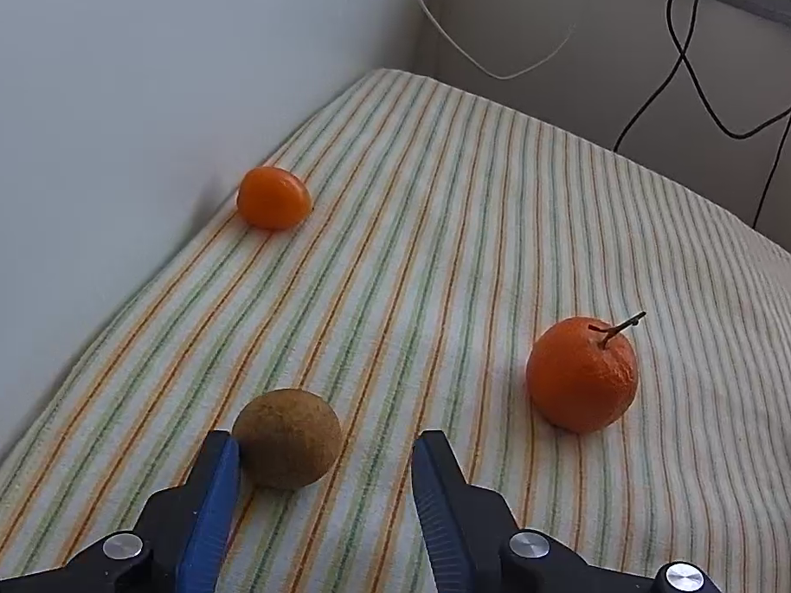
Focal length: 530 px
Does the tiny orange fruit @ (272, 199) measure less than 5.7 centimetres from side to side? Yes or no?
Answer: yes
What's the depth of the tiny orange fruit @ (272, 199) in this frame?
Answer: Depth: 0.196 metres.
